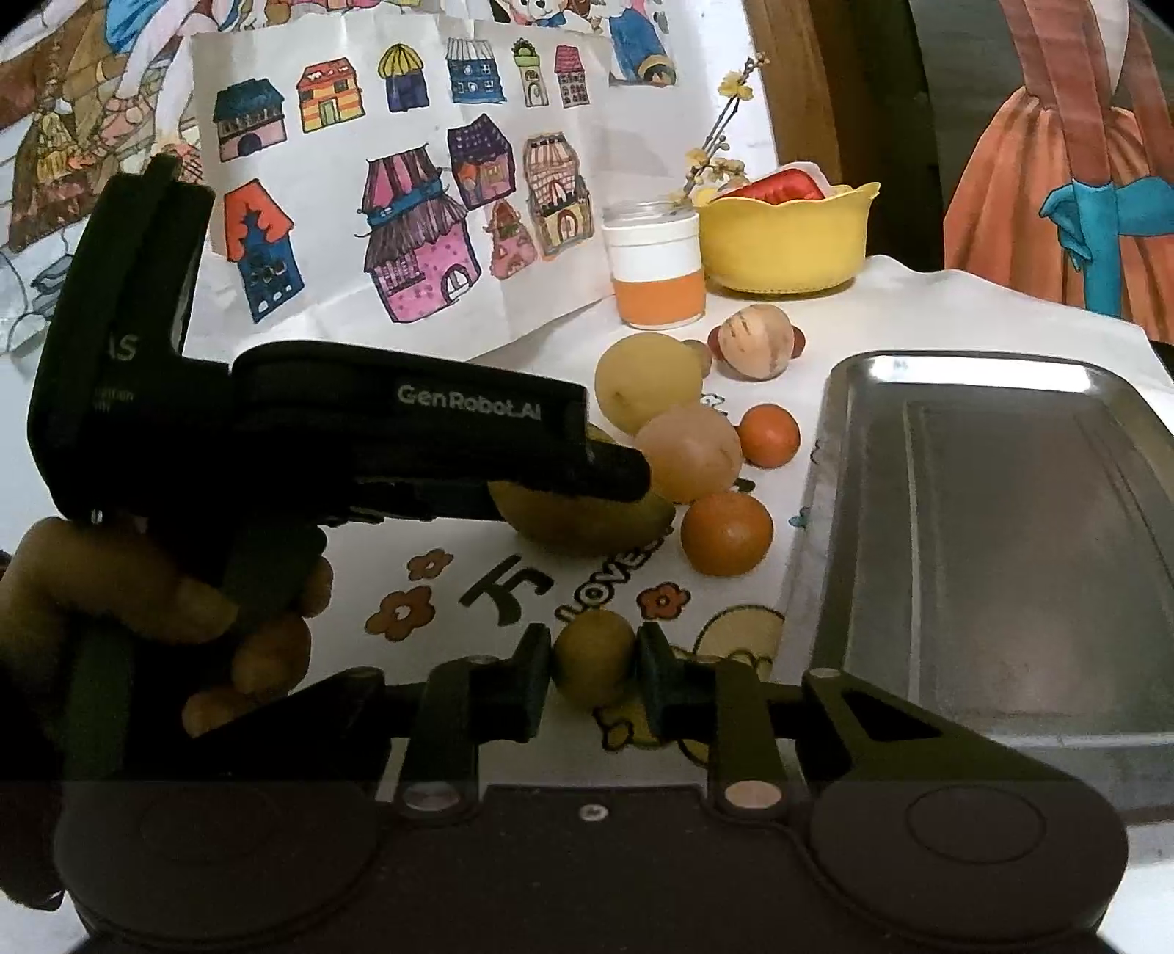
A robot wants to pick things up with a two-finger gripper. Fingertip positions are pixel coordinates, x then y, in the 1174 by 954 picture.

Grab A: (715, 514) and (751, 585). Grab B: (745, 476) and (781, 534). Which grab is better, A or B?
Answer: A

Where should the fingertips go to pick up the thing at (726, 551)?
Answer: [[660, 590], [774, 503]]

